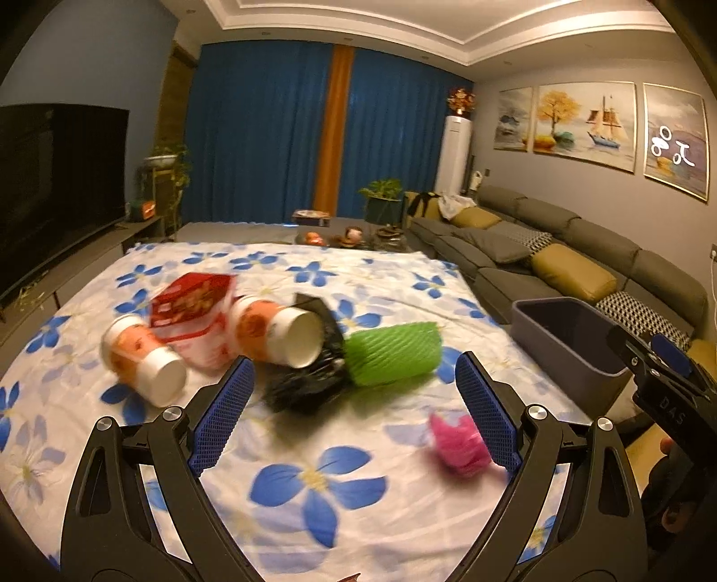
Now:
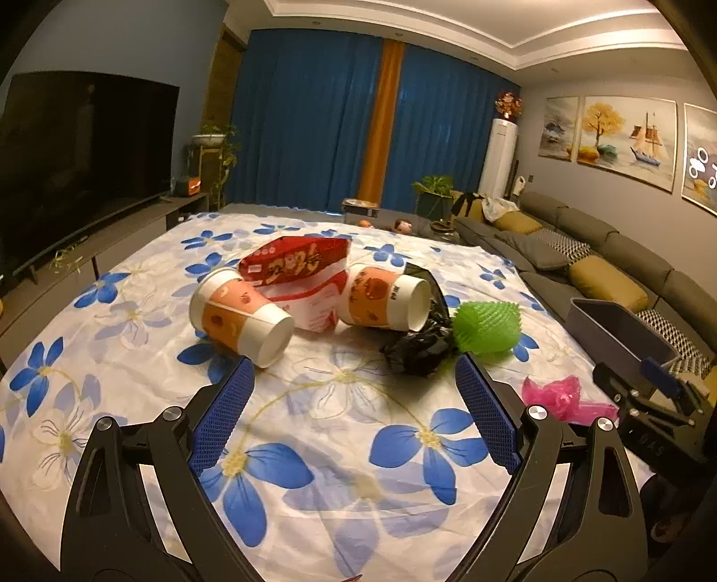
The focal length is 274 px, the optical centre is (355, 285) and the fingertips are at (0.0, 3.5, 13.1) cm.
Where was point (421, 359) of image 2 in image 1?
[303, 397]
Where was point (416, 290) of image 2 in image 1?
[295, 325]
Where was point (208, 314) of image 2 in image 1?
[114, 359]
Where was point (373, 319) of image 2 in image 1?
[260, 355]
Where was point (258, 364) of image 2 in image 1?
[157, 403]
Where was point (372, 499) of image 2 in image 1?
[249, 535]
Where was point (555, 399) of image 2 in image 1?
[462, 439]
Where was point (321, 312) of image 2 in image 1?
[213, 350]
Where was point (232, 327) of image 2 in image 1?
[132, 371]
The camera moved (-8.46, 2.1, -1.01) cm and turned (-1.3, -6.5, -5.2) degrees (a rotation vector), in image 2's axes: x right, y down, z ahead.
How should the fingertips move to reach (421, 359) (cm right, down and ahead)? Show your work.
In image 1: (303, 397)
Lens distortion: too large to triangulate
Estimated depth ≈ 21.9 cm
Right of the camera ≈ 5.6 cm
Down from the camera ≈ 6.2 cm
Offset = (right, down, depth) - fingertips = (5.6, 6.2, 21.9) - (0.0, 3.5, 13.1) = (5.6, 2.7, 8.8) cm
Between the fingers? no
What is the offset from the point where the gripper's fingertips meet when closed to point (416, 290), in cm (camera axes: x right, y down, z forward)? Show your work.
In image 1: (295, 325)
Lens distortion: small
With the camera's turn undone = (295, 325) rotated by (1.3, 6.5, 5.2) degrees = (324, 314)
Shift in x = 324 - 416 = -92 px
Pixels from centre = 324 - 355 = -31 px
Depth = (focal length * move right - pixels from centre * move ahead) / shift = (274 * (-8.46) - (-31) * (-1.01)) / (-92) = (-2318.04 - 31.31) / (-92) = -2349.35 / (-92) = 25.5 cm
Right of the camera ≈ 5.9 cm
Down from the camera ≈ 0.5 cm
Offset = (right, down, depth) - fingertips = (5.9, 0.5, 25.5) - (0.0, 3.5, 13.1) = (5.9, -3.0, 12.4) cm
Between the fingers? no
